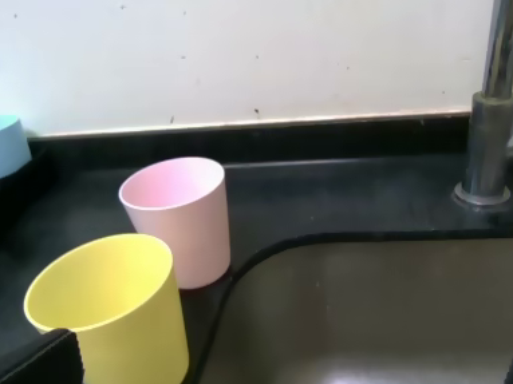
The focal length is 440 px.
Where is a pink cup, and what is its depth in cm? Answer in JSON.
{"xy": [174, 192], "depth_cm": 33.9}
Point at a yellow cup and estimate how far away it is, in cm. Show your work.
Location: (102, 293)
Opposite edges: (70, 252), (183, 379)
Apparent span = √((183 − 70)² + (379 − 252)²) = 170 px
Real span ≈ 9.7 cm
Distance from the camera = focal length × real span / apparent span = 440 × 9.7 / 170 = 25.1 cm
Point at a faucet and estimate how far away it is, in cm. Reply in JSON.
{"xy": [501, 141], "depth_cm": 35.7}
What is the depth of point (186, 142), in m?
0.49
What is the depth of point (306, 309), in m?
0.34
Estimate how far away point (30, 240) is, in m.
0.40
